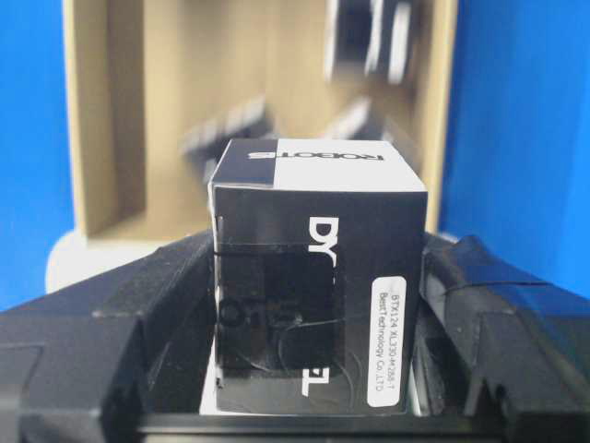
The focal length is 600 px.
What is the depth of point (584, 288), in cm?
45.5
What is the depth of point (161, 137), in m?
0.42
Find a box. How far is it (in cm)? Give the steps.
Pixel: (318, 219)
Edges: (216, 276), (418, 276)
Size in the image = 418 − 216 = 202 px
Actual size ≈ 4.2 cm
Distance = focal length × actual size ÷ size in the image = 600 × 4.2 ÷ 202 = 12.5 cm
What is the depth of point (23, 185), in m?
0.43
